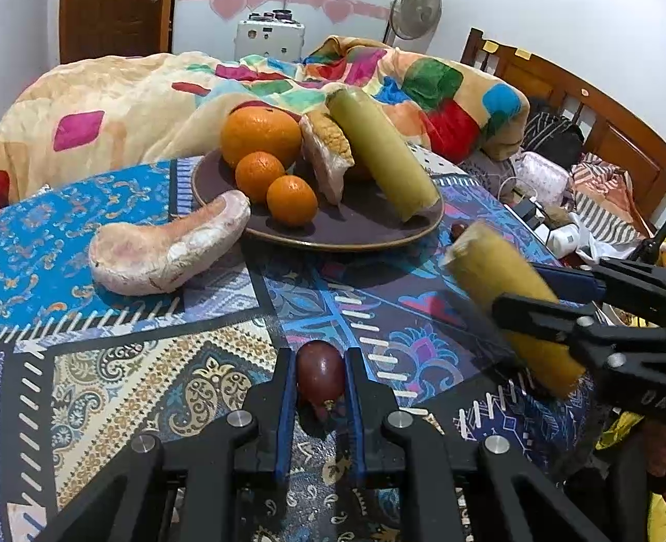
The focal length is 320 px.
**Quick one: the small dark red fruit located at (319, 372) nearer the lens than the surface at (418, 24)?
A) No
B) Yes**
B)

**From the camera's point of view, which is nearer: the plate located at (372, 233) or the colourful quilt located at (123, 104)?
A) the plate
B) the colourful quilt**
A)

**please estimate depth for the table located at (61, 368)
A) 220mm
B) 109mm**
B)

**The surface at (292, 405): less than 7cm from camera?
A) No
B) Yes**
A)

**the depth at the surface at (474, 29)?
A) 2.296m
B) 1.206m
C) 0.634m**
B)

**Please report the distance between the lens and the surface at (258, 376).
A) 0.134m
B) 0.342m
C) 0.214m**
A)

